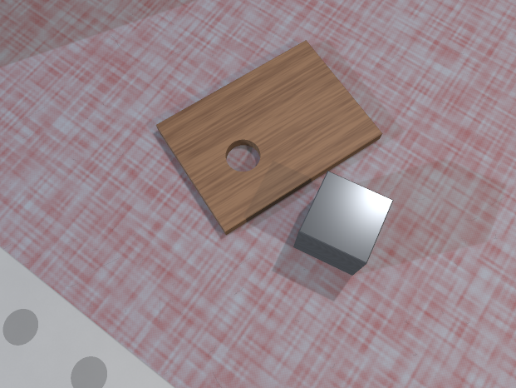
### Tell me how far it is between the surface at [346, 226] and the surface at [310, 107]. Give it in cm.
10.1

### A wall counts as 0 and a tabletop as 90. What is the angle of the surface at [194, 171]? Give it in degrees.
90

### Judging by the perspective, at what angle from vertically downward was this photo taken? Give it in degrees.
19

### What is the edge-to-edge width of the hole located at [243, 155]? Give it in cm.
2.4

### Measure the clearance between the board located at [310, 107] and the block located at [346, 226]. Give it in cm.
1.0

